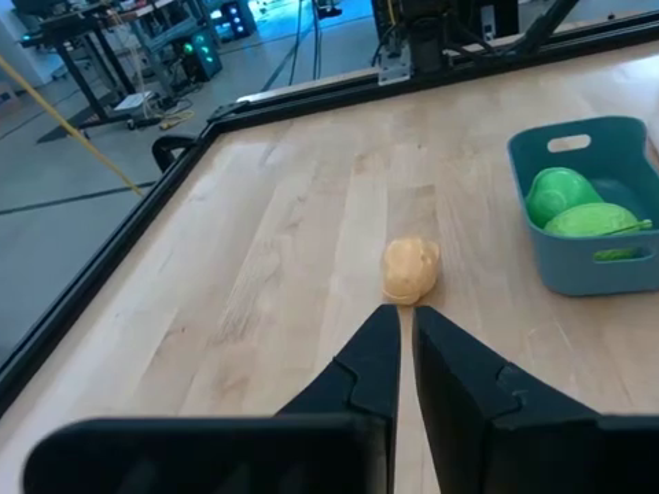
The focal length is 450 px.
Edge to edge, the orange-tan fruit spans 4.2 cm.
Seen from the camera, the tupperware lies at a depth of 29.7 cm.
